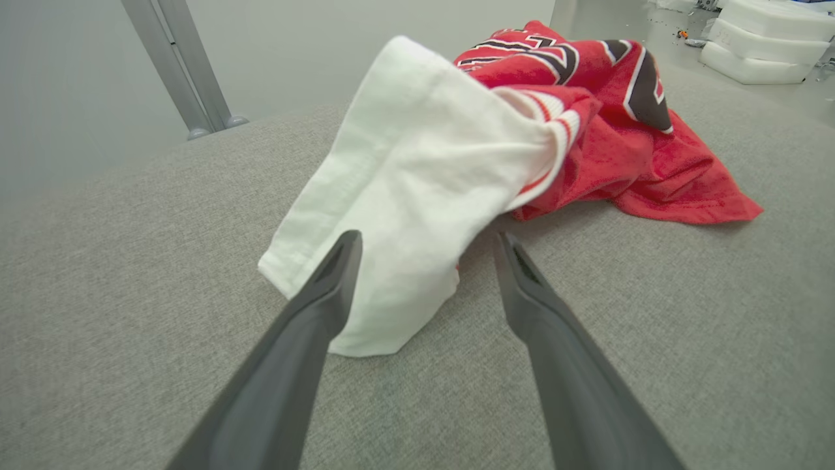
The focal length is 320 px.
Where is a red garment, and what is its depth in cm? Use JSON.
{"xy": [642, 164], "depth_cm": 17.9}
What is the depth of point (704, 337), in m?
0.154
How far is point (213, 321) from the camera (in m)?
0.148
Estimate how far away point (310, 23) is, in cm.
55.6
